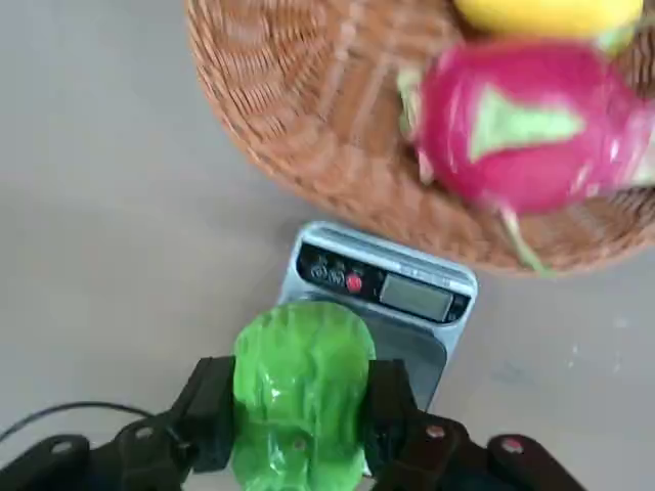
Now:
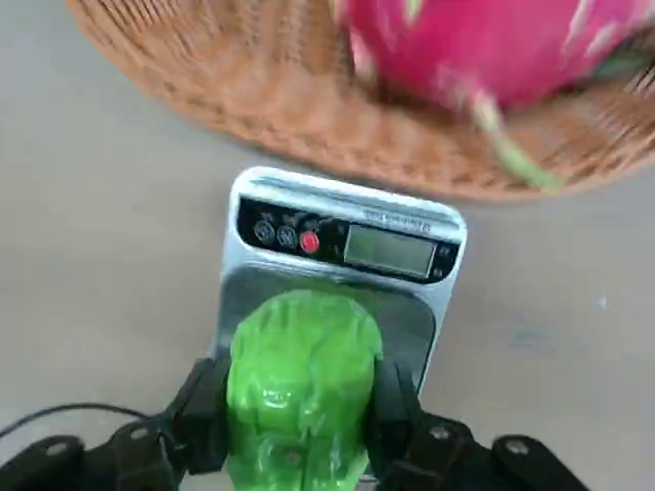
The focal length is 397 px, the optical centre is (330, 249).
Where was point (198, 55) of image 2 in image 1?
[289, 134]
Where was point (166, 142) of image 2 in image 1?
[244, 190]
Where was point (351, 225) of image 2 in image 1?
[389, 273]
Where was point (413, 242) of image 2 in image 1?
[435, 292]
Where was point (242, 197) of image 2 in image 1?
[303, 243]
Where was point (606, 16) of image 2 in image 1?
[600, 179]
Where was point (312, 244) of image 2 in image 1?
[356, 286]
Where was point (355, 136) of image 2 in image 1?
[408, 215]
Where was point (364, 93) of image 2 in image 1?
[413, 176]
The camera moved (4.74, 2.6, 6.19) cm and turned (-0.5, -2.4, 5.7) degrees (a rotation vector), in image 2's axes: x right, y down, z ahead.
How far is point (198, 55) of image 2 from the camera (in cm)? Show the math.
In image 1: (289, 134)
Lens distortion: small
Corrected for the turn = (289, 134) rotated by (0.5, 2.4, -5.7) degrees = (294, 135)
Parallax in x = 294 - 198 = 96 px
Pixels from centre = 294 - 330 = -36 px
Depth = (focal length * move right - pixels from centre * move ahead) / parallax = (397 * 4.74 - (-36) * 6.19) / 96 = (1881.78 - (-222.84)) / 96 = 2104.62 / 96 = 21.9 cm
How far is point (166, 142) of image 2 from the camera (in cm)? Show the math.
In image 1: (244, 190)
Lens distortion: small
Corrected for the turn = (244, 190) rotated by (0.5, 2.4, -5.7) degrees = (256, 195)
Parallax in x = 256 - 166 = 90 px
Pixels from centre = 256 - 330 = -74 px
Depth = (focal length * move right - pixels from centre * move ahead) / parallax = (397 * 4.74 - (-74) * 6.19) / 90 = (1881.78 - (-458.06)) / 90 = 2339.84 / 90 = 26.0 cm
